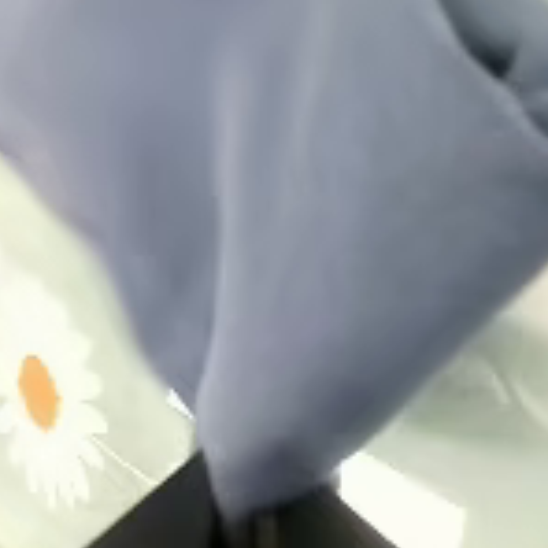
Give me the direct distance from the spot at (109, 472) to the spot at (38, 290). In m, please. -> That's roughly 0.102 m.
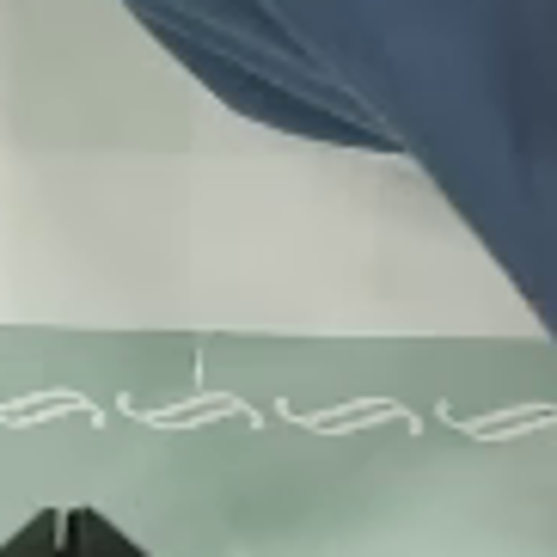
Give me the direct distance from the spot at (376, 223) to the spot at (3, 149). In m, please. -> That's roughly 0.085 m.
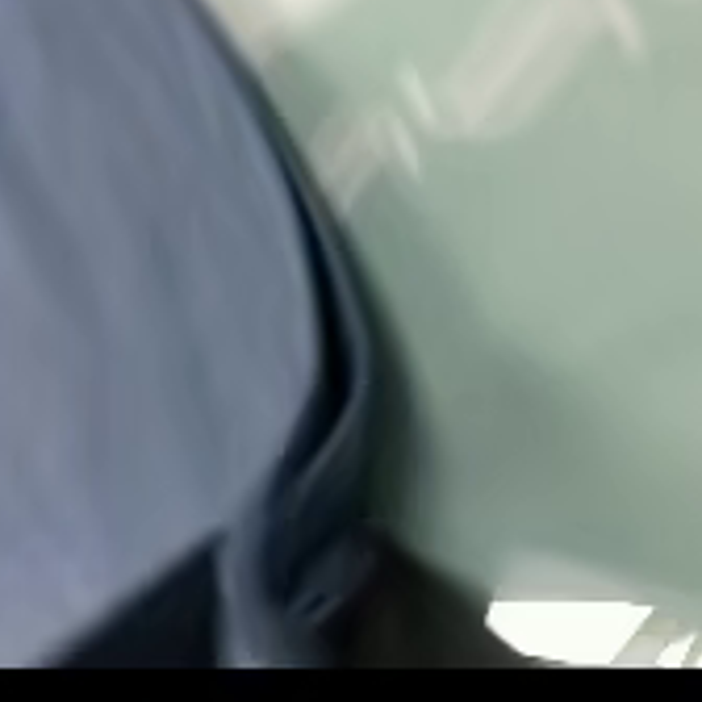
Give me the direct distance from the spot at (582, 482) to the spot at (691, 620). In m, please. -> That's roughly 0.025 m.
